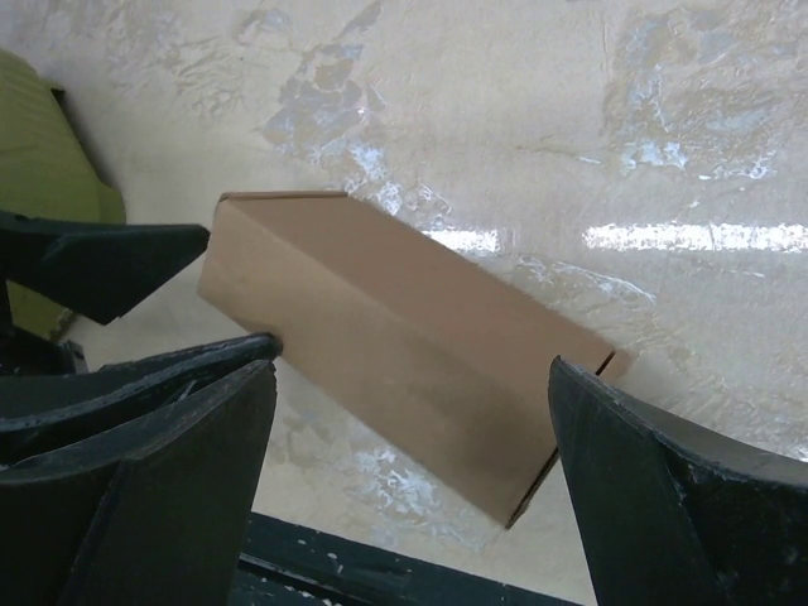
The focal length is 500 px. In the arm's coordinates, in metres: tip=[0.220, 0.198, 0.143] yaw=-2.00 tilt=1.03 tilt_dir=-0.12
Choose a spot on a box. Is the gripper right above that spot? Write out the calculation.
Box: pixel (431, 350)
Where the gripper would land: (451, 367)
Gap right in the image ≈ -0.007 m
Gap up in the image ≈ 0.007 m
Image right, in the arm's axes = (cos(yaw), sin(yaw)) = (cos(-2.00), sin(-2.00)) = (-0.416, -0.909)
Image up, in the arm's axes = (-sin(yaw), cos(yaw)) = (0.909, -0.416)
Move = gap right · image right + gap up · image up = -0.007 · (-0.416, -0.909) + 0.007 · (0.909, -0.416) = (0.009, 0.003) m
New position = tip + move = (0.220, 0.198) + (0.009, 0.003) = (0.229, 0.201) m
Distance to move = √(0.009² + 0.003²) = 0.009 m
Lined up (within 0.02 m)? 0.009 < 0.02, so yes
